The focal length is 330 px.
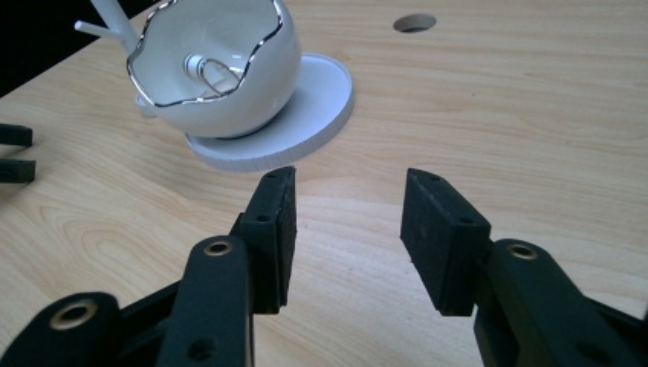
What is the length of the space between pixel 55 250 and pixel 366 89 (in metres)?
0.30

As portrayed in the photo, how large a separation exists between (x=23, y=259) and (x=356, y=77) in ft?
1.09

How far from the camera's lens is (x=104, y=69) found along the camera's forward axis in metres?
0.49

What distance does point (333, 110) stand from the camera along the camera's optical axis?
28.8 cm

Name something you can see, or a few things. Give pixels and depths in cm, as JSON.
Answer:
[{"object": "white bowl", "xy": [222, 69], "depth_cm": 22.3}]

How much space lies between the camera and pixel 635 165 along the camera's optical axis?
0.696 ft

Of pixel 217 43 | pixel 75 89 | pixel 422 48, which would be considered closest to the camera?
pixel 217 43

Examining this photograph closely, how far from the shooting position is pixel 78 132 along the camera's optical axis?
382 millimetres

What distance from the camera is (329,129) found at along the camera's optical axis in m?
0.28

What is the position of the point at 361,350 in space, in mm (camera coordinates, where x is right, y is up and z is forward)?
(20, -87, 173)

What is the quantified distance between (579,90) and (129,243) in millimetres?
376

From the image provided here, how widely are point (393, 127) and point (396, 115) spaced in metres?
0.02

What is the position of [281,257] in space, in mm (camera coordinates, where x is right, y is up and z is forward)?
(-10, -18, 80)

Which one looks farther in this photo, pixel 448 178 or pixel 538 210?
pixel 448 178

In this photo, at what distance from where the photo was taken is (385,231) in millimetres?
216

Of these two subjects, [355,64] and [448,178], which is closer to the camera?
[448,178]

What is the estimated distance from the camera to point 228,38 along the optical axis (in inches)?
12.38

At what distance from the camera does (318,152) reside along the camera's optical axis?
0.909 ft
